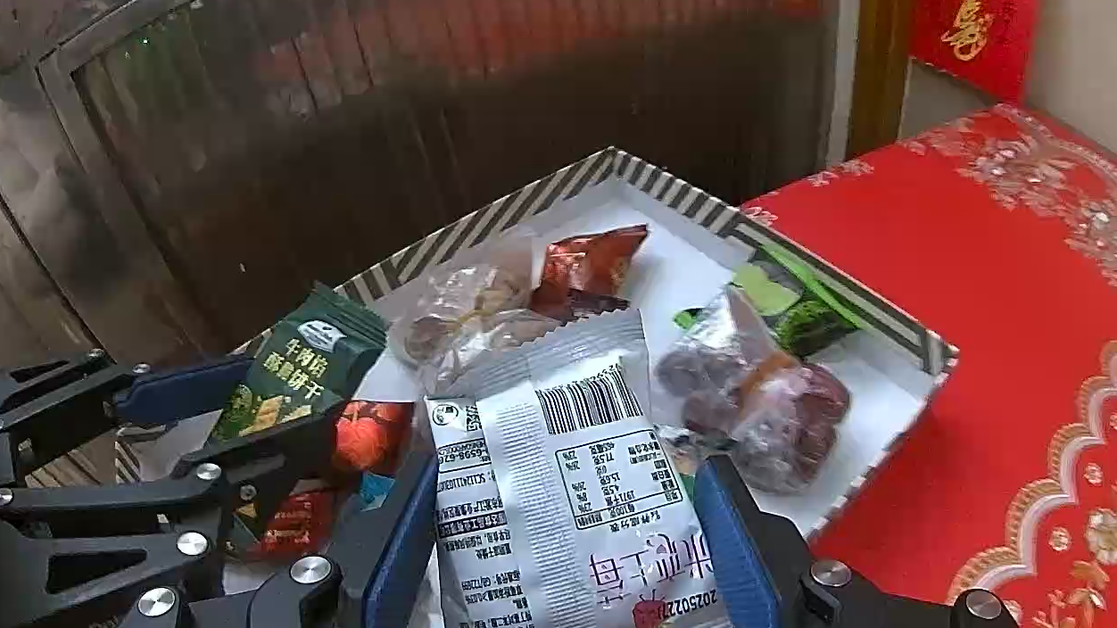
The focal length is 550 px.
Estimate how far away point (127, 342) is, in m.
0.34
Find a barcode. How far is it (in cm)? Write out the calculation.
Location: (601, 398)
Edge pixels: (544, 416), (629, 389)
Span in pixels = √((629 - 544)² + (416 - 389)²) = 89 px
True span ≈ 1.9 cm
Depth = focal length · true span / span in pixels = 550 · 1.9 / 89 = 11.7 cm
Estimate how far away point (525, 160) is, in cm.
45.6
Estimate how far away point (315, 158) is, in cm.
36.2
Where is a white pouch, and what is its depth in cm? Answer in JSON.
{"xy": [576, 571], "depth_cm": 9.8}
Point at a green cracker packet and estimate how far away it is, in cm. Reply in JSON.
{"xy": [314, 358], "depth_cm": 17.3}
